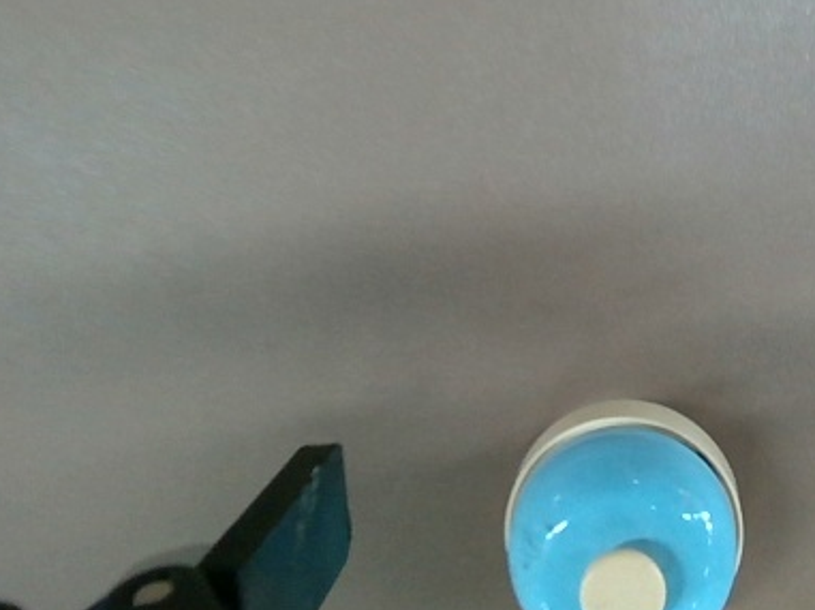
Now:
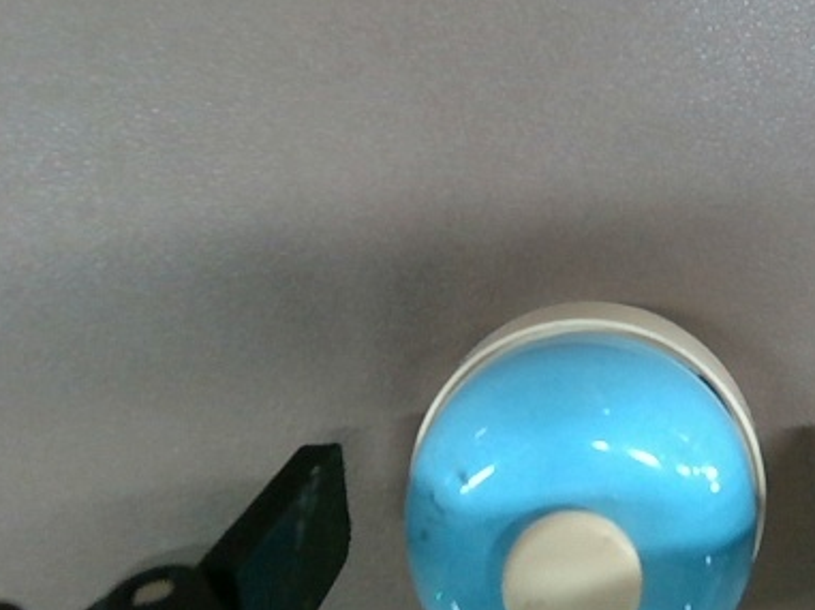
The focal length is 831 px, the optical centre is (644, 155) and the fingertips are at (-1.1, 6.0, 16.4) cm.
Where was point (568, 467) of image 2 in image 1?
[616, 521]
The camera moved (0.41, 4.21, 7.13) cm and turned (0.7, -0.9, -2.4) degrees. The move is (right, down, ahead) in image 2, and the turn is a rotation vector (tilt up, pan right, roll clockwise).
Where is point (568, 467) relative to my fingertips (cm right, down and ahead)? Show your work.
In image 1: (616, 521)
Lens distortion: small
Without the rotation = (616, 521) rotated by (-0.7, 0.9, 2.4) degrees = (613, 532)
Parallax in y = 532 - 467 = 65 px
Pixels from centre = 532 - 155 = 377 px
Depth = (focal length * move down - pixels from centre * move ahead) / parallax = (831 * 4.21 - 377 * 7.13) / 65 = (3498.51 - 2688.01) / 65 = 810.5 / 65 = 12.5 cm
Right of the camera = (x - centre x) * depth / focal length = (568 - 644) * 12.5 / 831 = -1.1 cm
Down from the camera = (y - centre y) * depth / focal length = (467 - 155) * 12.5 / 831 = 4.7 cm
Offset = (right, down, depth) - fingertips = (-1.1, 4.7, 12.5) - (-1.1, 6.0, 16.4) = (0.0, -1.3, -3.9) cm
Between the fingers? maybe
